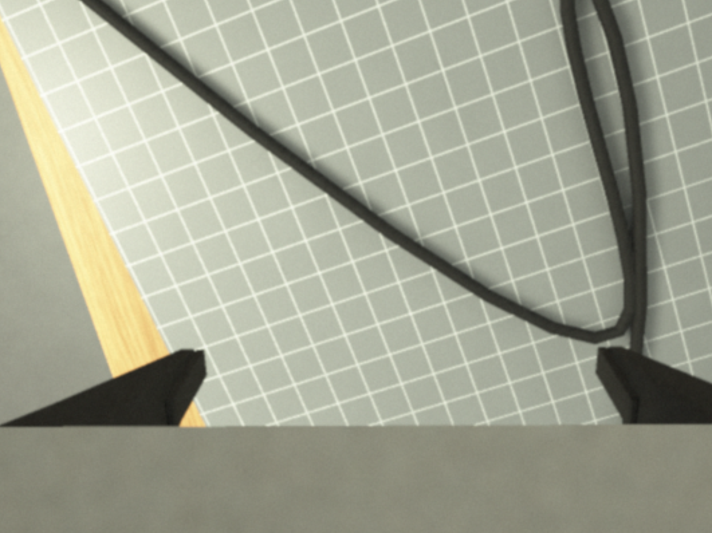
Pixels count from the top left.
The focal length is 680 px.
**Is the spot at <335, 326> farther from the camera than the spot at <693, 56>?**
yes

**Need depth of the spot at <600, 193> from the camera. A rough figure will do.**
33cm

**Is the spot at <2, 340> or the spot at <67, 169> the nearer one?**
the spot at <67, 169>

